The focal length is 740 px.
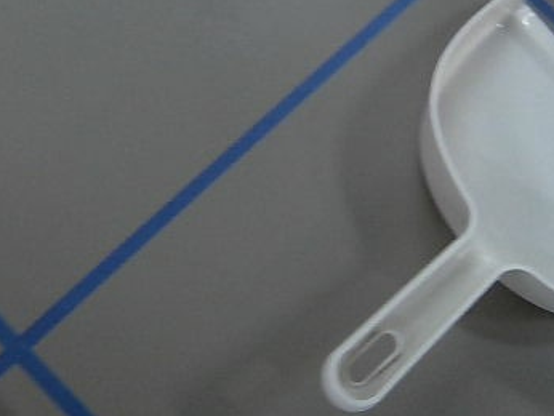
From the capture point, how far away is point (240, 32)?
1.611 feet

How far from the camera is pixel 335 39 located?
495 mm

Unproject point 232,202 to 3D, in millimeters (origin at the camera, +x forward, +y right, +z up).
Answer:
(460, -27, 4)

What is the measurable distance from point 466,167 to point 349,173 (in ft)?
0.254

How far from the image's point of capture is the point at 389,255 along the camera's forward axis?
45.9 centimetres

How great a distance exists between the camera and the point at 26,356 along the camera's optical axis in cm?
42.8

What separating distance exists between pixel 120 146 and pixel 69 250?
0.229 feet

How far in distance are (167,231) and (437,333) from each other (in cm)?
17.6

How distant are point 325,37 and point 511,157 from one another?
147mm

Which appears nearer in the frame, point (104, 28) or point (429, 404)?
point (429, 404)

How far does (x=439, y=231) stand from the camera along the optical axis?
46.6 cm

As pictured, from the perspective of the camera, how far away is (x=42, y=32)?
1.572ft

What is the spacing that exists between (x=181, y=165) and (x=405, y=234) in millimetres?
146

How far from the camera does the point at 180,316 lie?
44.0 centimetres

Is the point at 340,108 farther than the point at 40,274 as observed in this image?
Yes

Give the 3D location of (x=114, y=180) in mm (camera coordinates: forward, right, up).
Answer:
(458, -98, 17)

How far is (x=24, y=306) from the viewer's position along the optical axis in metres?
0.434

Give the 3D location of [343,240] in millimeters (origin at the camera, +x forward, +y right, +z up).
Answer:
(459, 41, -20)

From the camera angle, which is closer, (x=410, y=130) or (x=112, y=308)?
(x=112, y=308)

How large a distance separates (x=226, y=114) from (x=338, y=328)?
5.97 inches

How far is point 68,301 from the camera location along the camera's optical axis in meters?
0.437
